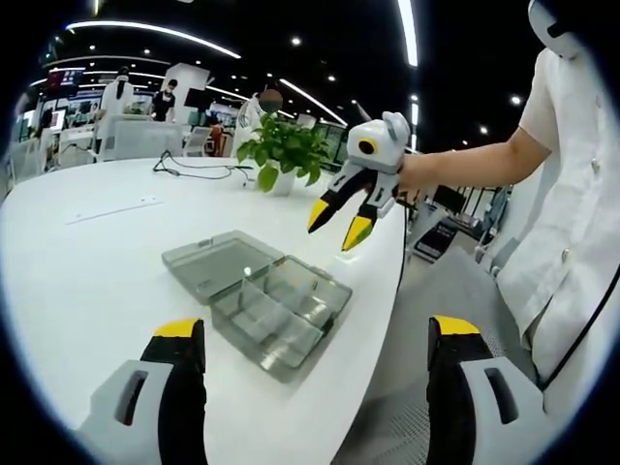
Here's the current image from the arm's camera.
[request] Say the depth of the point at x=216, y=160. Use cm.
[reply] 105.9 cm
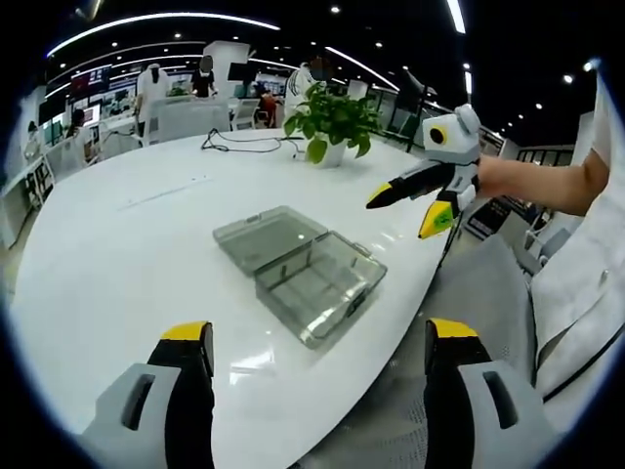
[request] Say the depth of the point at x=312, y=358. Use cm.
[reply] 21.0 cm
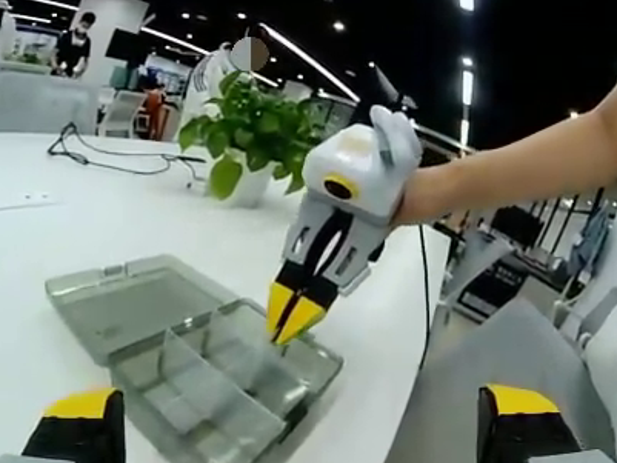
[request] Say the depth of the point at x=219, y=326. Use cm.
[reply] 28.1 cm
